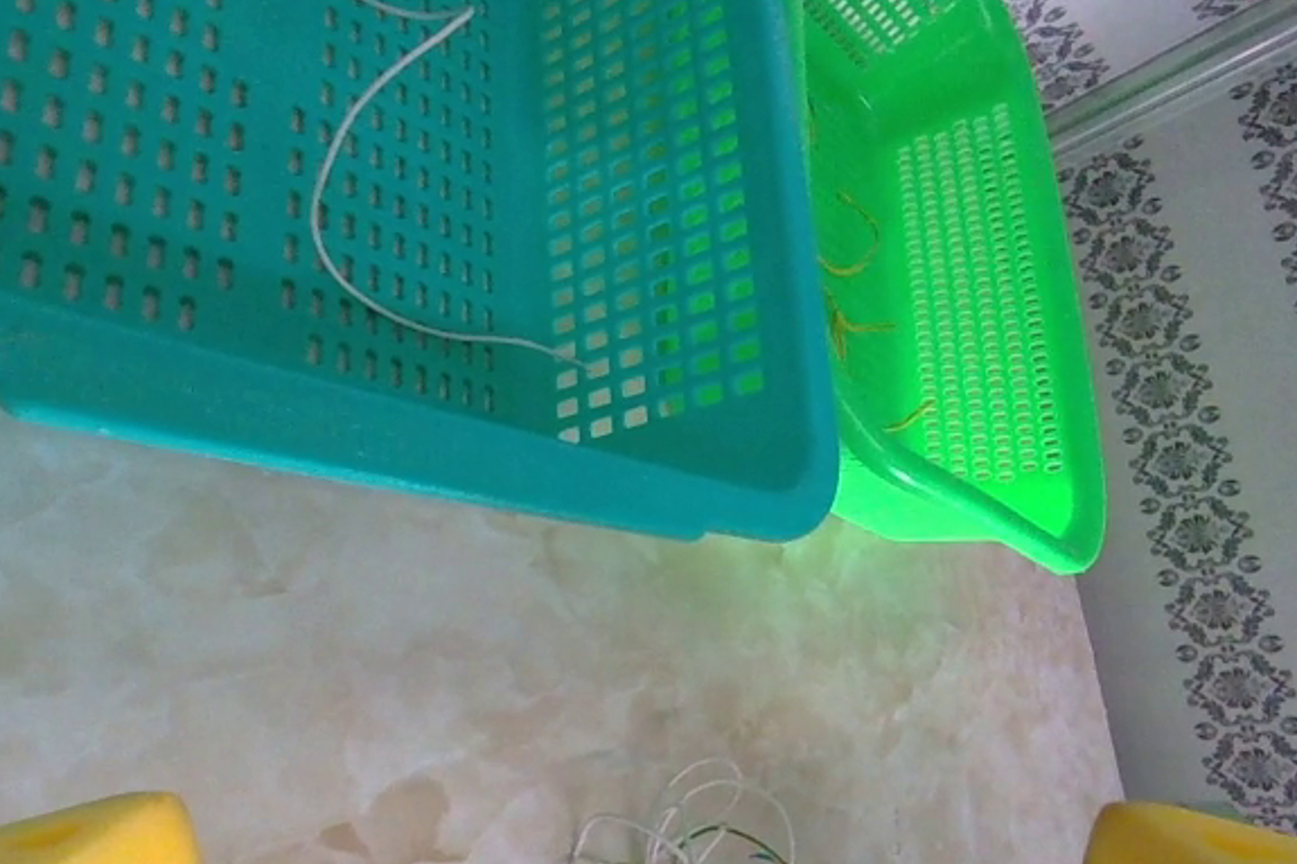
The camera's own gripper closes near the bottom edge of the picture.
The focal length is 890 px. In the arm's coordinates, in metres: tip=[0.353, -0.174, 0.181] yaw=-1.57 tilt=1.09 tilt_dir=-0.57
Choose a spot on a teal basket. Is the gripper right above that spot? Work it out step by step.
Teal basket: at (580, 183)
Where the gripper would land: (121, 855)
Gap right in the picture ≈ 0.092 m
Gap up in the picture ≈ 0.229 m
Picture right, in the arm's axes = (cos(yaw), sin(yaw)) = (cos(-1.57), sin(-1.57)) = (0.001, -1.000)
Picture up, in the arm's axes = (-sin(yaw), cos(yaw)) = (1.000, 0.001)
Move = gap right · picture right + gap up · picture up = 0.092 · (0.001, -1.000) + 0.229 · (1.000, 0.001) = (0.229, -0.092) m
Target = tip + move = (0.353, -0.174) + (0.229, -0.092) = (0.582, -0.266) m
Length of the move = √(0.229² + (-0.092)²) = 0.247 m
Lined up (within 0.02 m)? 0.247 ≥ 0.02, so no
